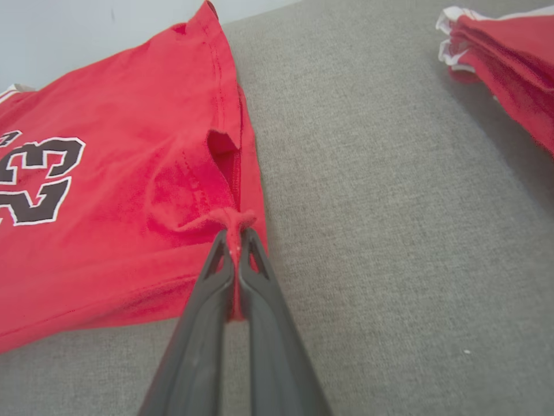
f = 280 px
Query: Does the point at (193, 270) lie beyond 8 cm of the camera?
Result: Yes
